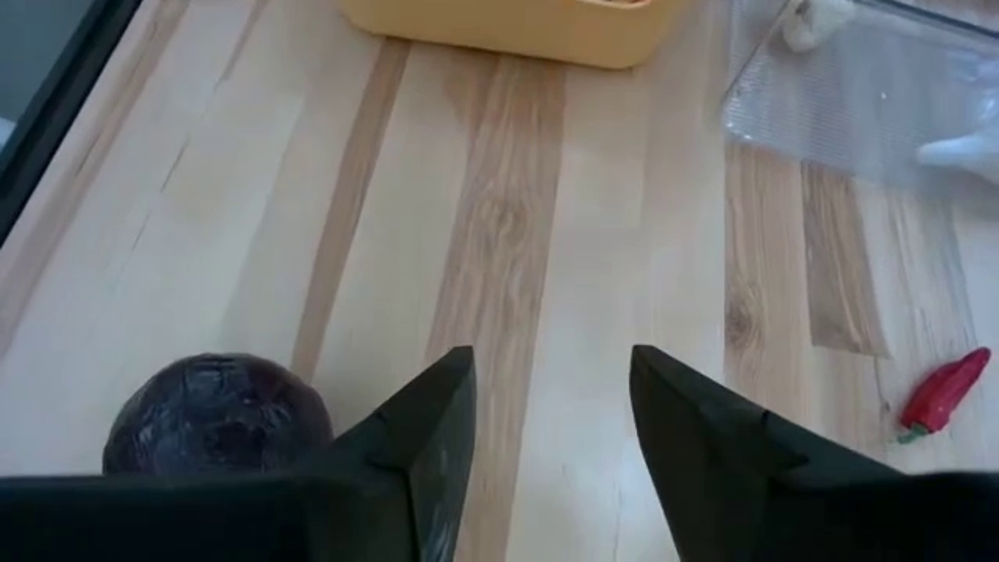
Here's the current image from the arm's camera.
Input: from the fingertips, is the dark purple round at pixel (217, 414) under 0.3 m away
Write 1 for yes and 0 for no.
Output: 1
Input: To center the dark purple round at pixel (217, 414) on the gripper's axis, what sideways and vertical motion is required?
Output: left: 0.097 m, down: 0.034 m
